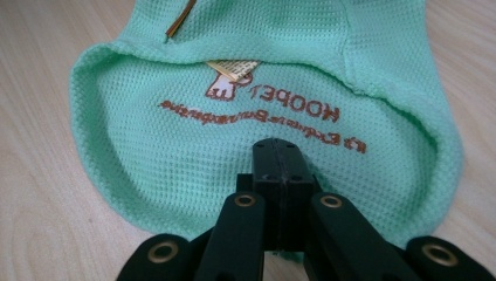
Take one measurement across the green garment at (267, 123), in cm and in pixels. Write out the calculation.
Real span ≈ 15.8 cm
Endpoints: (71, 123), (453, 123)
Apparent span = 453 − 71 = 382 px
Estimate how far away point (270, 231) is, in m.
0.074
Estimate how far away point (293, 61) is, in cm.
11.5
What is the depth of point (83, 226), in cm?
11.3
